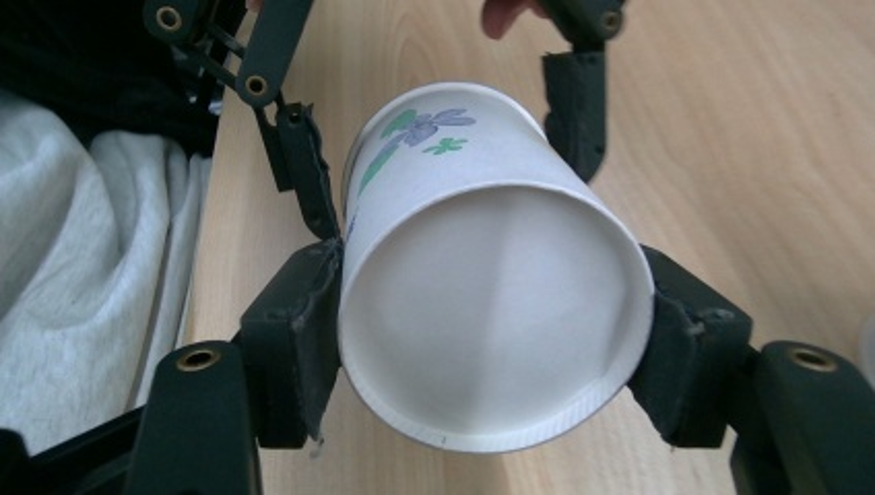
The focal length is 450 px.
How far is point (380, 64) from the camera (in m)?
0.291
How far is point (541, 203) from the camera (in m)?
0.070
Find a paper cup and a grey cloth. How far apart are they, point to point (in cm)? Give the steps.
Paper cup: pixel (496, 293), depth ≈ 7.6 cm
Grey cloth: pixel (102, 201), depth ≈ 22.7 cm
Gap in the image plane ≈ 18.3 cm
Depth gap = 22.7 - 7.6 = 15.1 cm
Distance = sqrt(gap in the image plane^2 + depth gap^2) = sqrt(18.3^2 + 15.1^2) = 23.7 cm
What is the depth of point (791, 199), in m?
0.215
